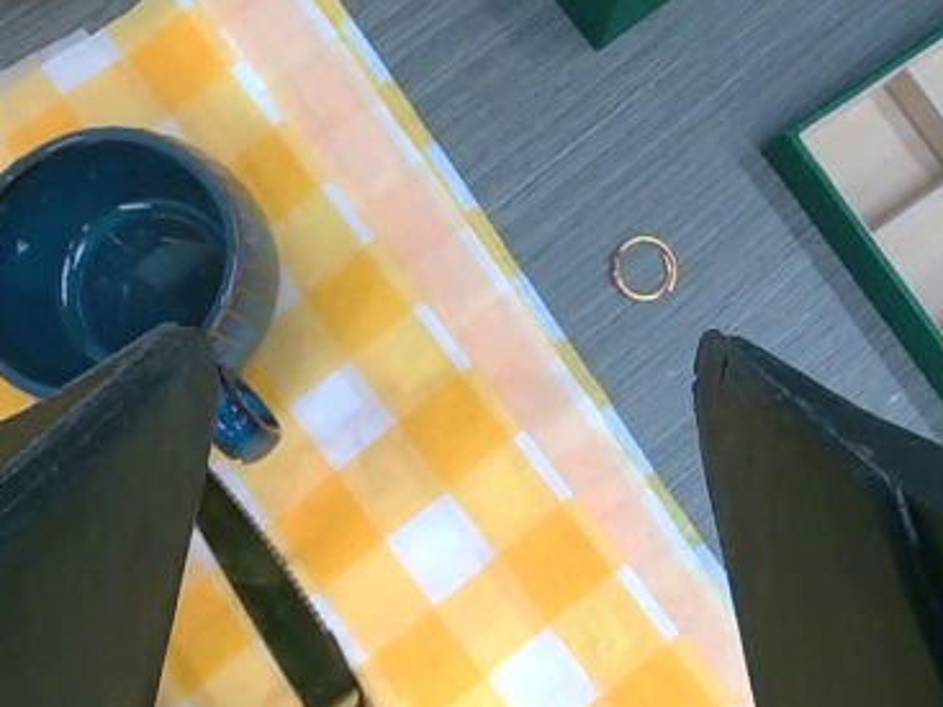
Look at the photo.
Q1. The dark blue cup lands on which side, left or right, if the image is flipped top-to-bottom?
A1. left

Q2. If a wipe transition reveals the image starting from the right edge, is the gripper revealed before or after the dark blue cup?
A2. before

